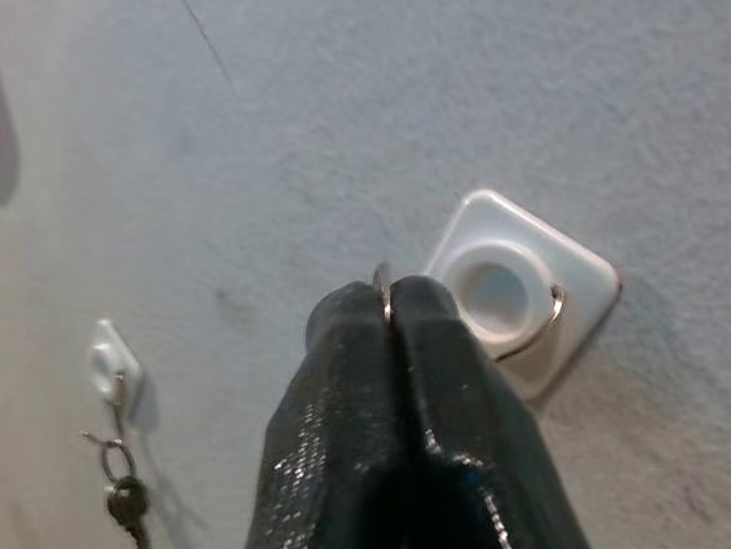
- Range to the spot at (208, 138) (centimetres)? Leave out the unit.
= 19.3
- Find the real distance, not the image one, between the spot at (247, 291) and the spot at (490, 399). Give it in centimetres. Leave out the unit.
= 14.4
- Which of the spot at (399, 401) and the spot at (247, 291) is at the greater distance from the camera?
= spot at (247, 291)
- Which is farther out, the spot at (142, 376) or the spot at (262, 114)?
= spot at (142, 376)
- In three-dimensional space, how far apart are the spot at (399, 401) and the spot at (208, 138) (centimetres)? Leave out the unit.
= 15.6
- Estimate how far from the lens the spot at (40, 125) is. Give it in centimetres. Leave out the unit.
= 27.7
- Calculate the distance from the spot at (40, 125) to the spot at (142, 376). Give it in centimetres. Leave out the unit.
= 14.8
